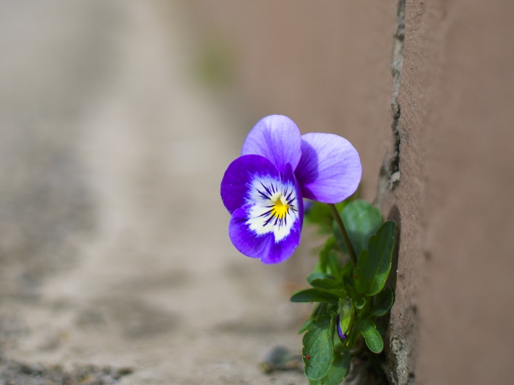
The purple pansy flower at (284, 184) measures 0.042 meters across.
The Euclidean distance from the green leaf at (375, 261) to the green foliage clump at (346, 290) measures 0.013 meters.
